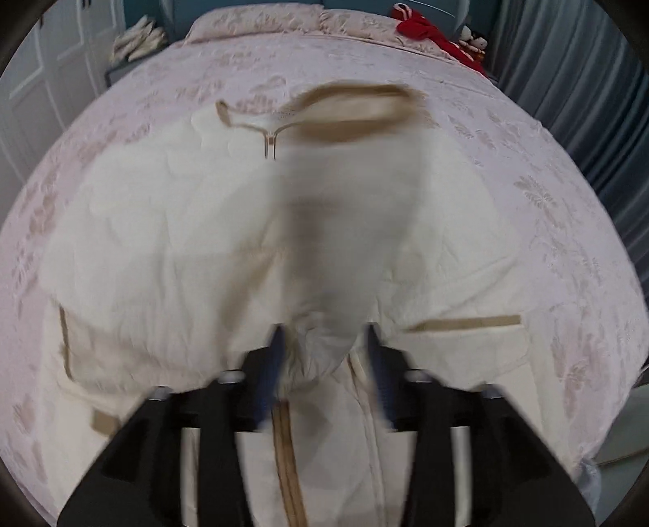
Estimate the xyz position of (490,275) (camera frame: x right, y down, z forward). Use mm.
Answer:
(167, 12, 212)

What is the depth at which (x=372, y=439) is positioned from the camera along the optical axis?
131mm

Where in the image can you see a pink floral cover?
[548, 194]

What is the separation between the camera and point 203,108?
352 mm

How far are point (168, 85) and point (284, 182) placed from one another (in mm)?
559

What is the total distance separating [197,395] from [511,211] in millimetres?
417

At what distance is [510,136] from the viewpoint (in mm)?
477

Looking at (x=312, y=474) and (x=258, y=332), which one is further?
(x=258, y=332)

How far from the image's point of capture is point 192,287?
0.571ft

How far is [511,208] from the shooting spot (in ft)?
0.992

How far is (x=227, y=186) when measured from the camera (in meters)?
0.235

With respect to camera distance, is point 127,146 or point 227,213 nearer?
point 227,213

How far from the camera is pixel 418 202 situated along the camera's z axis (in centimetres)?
23.5

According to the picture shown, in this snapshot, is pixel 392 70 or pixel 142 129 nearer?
pixel 142 129

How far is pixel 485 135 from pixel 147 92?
835mm

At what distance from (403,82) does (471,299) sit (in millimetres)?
613

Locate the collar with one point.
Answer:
(268, 133)

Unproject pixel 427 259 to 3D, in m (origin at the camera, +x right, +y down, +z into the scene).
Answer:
(0.090, -0.004, 0.206)

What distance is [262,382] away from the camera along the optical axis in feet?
0.256
